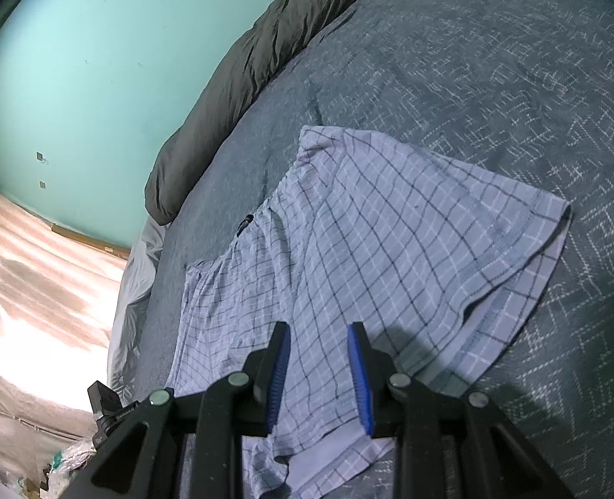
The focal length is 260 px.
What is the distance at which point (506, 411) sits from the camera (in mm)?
62

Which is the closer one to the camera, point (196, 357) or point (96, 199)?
point (196, 357)

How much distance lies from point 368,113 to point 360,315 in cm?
16.9

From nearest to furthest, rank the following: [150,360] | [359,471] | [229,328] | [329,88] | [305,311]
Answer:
[359,471] < [305,311] < [229,328] < [329,88] < [150,360]

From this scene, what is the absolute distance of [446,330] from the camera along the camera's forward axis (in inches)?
3.75

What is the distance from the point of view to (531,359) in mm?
63

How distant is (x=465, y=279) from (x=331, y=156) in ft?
0.477

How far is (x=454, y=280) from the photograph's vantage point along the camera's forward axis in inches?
3.87

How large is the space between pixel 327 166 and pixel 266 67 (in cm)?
63.3

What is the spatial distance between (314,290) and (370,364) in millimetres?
82

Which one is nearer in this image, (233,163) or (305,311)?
(305,311)

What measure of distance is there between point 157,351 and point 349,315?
0.628 meters

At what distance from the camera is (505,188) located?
88mm

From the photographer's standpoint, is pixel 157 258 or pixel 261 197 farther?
pixel 157 258

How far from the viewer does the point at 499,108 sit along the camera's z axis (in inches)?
3.97

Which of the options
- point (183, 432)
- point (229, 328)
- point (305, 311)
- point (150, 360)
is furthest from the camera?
point (150, 360)

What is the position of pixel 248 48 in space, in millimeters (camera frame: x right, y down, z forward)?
(-181, -607, 607)

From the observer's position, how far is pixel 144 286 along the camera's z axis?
1.022 metres

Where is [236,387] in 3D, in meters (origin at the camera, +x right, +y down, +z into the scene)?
(-0.022, 0.042, 0.071)

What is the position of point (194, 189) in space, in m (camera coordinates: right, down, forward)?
(-0.437, -0.236, 0.932)

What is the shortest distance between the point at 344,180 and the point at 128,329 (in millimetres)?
1116

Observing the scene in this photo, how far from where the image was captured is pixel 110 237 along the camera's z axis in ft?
5.332

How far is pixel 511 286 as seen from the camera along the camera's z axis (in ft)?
0.257
